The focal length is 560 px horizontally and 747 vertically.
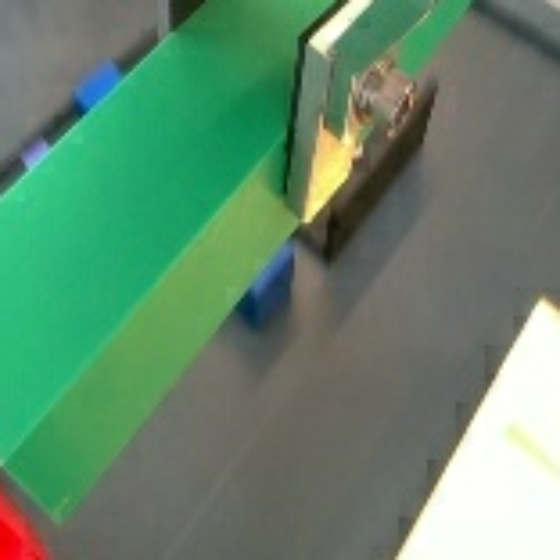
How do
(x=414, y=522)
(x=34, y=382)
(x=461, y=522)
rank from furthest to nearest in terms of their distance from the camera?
(x=414, y=522) > (x=461, y=522) > (x=34, y=382)

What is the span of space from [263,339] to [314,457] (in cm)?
6.7

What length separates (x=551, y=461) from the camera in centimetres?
30.0

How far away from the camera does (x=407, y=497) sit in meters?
0.342

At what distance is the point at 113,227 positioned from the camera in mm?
125

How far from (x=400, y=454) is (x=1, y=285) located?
0.917 ft

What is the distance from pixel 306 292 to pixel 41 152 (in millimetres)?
209

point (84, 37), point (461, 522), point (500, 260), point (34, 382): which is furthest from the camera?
point (84, 37)

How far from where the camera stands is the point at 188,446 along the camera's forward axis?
0.346m

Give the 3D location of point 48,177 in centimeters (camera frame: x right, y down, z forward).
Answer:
(-5.5, -1.8, 12.8)

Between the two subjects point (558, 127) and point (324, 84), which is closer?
point (324, 84)

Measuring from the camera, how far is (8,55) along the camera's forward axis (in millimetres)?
420

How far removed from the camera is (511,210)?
0.433m

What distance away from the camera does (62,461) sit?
122 mm

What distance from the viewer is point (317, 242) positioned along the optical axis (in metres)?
0.405

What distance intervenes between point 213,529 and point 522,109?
351mm

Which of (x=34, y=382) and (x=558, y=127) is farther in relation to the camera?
(x=558, y=127)

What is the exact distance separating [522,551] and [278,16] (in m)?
0.226

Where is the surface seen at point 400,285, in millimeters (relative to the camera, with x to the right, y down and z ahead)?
(82, 2, 402)

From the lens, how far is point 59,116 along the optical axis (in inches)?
17.56

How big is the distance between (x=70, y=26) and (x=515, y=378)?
1.251 feet

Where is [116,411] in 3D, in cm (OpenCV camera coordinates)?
(-3.8, 2.3, 13.0)

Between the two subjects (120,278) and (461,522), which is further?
(461,522)
